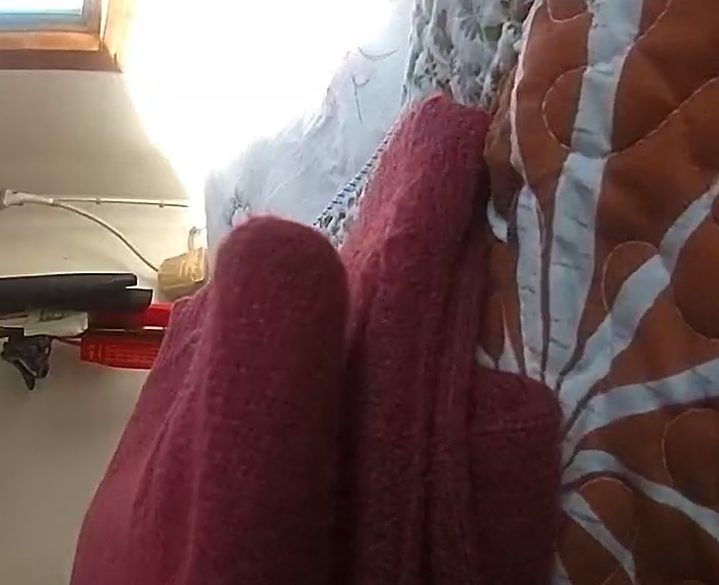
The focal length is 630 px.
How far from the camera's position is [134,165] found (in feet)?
8.936

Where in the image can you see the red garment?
[310, 539]

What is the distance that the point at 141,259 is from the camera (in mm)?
2858

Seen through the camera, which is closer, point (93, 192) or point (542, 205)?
point (542, 205)

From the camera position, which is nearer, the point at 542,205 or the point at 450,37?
the point at 542,205

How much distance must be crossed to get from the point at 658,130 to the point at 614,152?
0.011 metres

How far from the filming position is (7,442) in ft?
7.579

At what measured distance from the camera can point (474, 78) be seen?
0.569ft

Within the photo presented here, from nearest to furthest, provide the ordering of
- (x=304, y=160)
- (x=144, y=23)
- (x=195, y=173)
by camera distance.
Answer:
(x=304, y=160) → (x=144, y=23) → (x=195, y=173)

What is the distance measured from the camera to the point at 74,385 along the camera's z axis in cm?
251.9

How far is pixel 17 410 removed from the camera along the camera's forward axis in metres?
2.376

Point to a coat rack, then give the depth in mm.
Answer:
(12, 338), 2229 mm

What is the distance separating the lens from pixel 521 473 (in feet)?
0.365

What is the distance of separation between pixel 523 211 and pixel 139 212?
3010 mm

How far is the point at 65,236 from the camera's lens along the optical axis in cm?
272.8

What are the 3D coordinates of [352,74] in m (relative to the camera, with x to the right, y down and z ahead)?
(-0.004, -0.264, 0.720)

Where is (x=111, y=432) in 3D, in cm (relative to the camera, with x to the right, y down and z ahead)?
(-108.4, 57.8, 252.0)

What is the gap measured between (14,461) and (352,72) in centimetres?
234.3
